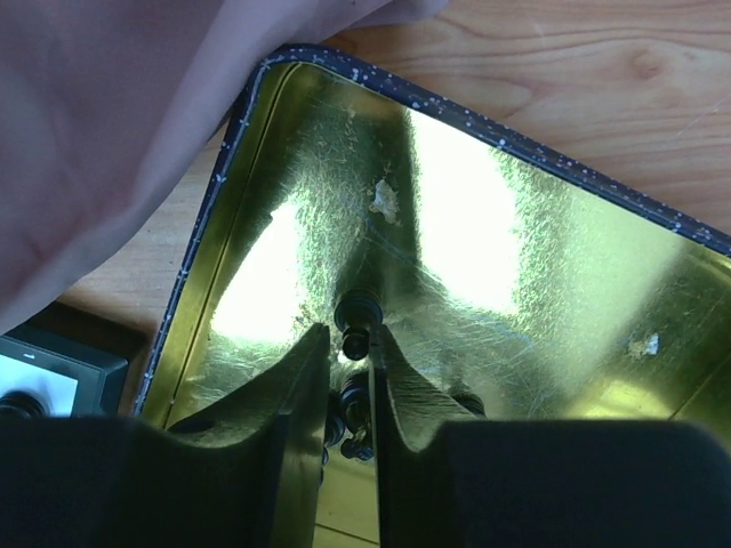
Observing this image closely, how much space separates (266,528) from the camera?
0.06m

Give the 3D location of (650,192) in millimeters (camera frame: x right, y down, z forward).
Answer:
(87, -25, 148)

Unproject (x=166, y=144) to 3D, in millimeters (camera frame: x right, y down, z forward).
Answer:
(-36, -24, 89)

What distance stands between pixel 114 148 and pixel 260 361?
97 millimetres

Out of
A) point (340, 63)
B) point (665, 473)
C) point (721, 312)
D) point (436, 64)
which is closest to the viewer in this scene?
point (665, 473)

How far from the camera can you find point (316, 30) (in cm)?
9.9

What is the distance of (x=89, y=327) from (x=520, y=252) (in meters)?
0.15

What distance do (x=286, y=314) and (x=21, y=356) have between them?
8.7 cm

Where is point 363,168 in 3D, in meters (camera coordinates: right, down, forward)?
(0.000, -0.031, 0.143)

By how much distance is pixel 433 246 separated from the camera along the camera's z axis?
0.15 m

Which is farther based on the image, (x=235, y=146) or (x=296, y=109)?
(x=296, y=109)

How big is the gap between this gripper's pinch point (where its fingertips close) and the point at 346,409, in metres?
0.03

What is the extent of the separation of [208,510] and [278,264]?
0.364 ft

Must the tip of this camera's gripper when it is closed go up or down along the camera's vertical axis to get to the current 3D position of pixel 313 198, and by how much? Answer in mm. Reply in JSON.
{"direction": "up", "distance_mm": 41}

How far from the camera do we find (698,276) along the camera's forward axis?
154 mm

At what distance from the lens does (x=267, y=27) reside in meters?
0.09

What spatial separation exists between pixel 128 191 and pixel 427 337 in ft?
0.35

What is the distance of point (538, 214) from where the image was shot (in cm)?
14.7

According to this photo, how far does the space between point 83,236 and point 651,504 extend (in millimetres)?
94

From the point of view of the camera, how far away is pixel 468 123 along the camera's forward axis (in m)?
0.09

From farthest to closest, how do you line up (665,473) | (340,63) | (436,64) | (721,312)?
(721,312), (436,64), (340,63), (665,473)

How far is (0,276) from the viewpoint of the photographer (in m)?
0.09

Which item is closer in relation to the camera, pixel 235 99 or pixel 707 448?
pixel 707 448

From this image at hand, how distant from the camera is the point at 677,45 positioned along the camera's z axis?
13.1 cm

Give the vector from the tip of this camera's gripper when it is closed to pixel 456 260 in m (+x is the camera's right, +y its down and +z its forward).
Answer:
(0.033, -0.023, 0.005)

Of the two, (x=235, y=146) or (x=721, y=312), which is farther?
(x=721, y=312)

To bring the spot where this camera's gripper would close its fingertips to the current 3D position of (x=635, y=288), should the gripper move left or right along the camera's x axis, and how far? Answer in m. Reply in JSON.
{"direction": "right", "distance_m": 0.092}
